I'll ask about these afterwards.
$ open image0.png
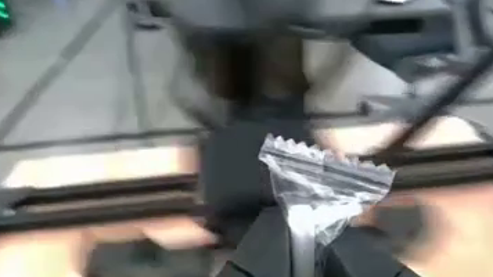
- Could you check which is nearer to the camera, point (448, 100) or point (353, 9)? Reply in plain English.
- Point (448, 100) is closer to the camera.
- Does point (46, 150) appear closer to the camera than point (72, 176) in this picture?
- No
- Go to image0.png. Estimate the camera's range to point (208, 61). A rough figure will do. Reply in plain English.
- The depth is 0.24 metres.
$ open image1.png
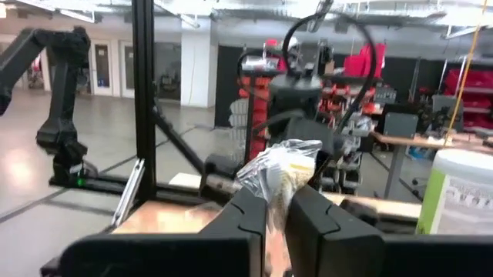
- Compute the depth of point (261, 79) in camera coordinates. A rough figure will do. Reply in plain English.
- It's about 2.41 metres away.
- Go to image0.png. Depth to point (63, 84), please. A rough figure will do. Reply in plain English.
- Roughly 3.28 metres.
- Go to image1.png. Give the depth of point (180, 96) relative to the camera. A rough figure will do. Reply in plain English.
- 5.13 metres.
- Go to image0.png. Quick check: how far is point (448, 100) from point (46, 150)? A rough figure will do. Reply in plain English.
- roughly 2.39 metres
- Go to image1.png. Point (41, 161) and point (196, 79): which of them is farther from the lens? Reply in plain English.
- That's point (196, 79).
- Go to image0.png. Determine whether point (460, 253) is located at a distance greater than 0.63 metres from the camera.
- No
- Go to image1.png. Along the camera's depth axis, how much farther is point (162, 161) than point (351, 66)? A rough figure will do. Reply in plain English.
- My estimate is 1.17 metres.
